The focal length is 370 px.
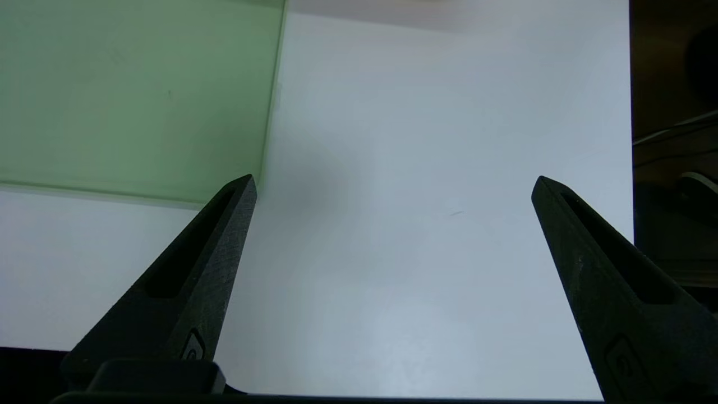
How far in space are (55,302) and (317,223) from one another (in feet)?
0.827

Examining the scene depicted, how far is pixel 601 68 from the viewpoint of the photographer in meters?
0.425

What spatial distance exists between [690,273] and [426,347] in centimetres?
116.9

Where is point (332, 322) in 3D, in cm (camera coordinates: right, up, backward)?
(-2.8, -11.5, -35.2)

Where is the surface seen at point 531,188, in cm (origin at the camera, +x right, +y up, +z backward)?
(18.4, 1.7, -39.3)

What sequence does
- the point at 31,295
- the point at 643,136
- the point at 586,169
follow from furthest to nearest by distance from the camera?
1. the point at 643,136
2. the point at 586,169
3. the point at 31,295

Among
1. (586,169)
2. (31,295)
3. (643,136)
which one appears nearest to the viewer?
(31,295)

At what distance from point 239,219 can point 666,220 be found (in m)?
1.525

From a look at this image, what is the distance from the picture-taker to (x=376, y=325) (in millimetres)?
356

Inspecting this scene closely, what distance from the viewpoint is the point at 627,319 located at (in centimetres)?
7.2

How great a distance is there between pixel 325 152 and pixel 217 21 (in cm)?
18.4

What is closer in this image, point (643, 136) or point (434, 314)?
point (434, 314)

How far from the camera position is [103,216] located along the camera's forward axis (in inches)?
13.70

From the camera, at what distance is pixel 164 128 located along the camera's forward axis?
0.365 m

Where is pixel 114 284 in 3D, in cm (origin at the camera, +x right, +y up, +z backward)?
(-23.3, -7.6, -34.0)

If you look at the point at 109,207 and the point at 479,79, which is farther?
the point at 479,79

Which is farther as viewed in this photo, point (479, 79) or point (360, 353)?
point (479, 79)

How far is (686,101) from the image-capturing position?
4.258ft

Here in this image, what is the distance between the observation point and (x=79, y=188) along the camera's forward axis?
0.349 m

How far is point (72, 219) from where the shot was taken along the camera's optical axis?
0.345 meters

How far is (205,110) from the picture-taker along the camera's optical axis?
14.62 inches

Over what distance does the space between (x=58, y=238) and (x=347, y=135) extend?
29.5cm
